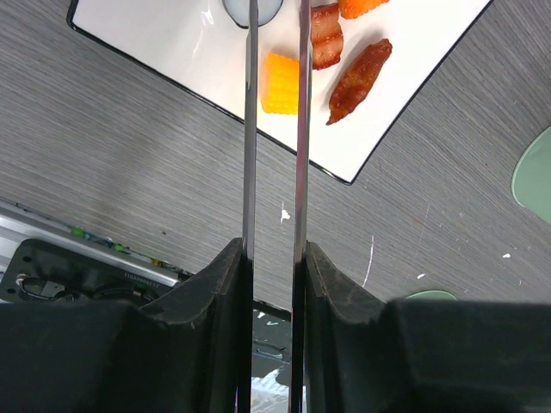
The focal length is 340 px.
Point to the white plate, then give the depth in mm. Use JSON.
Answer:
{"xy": [155, 44], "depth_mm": 197}

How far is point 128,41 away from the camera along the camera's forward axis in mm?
192

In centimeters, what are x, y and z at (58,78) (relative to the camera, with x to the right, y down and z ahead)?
(-14.0, -8.3, 21.5)

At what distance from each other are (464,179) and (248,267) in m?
0.276

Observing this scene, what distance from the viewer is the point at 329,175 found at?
0.290 m

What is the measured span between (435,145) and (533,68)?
93 millimetres

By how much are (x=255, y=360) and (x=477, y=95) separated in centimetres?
36.2

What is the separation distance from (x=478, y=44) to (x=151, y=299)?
345 millimetres

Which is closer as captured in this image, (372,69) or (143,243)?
(372,69)

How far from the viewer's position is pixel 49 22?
19.8 centimetres

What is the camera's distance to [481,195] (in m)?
0.333

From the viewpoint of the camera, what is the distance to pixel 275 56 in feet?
0.668

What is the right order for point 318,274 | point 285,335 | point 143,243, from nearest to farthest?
1. point 318,274
2. point 143,243
3. point 285,335

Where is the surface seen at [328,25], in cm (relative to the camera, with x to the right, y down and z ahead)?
(3.1, -10.9, 20.0)

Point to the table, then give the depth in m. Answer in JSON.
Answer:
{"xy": [103, 172], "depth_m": 0.254}

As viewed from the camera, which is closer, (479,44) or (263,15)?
(263,15)

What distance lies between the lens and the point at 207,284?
92 mm

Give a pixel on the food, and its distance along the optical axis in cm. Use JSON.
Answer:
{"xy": [278, 84], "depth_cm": 19.9}

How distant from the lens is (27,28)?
0.651 ft

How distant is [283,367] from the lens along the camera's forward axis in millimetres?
427
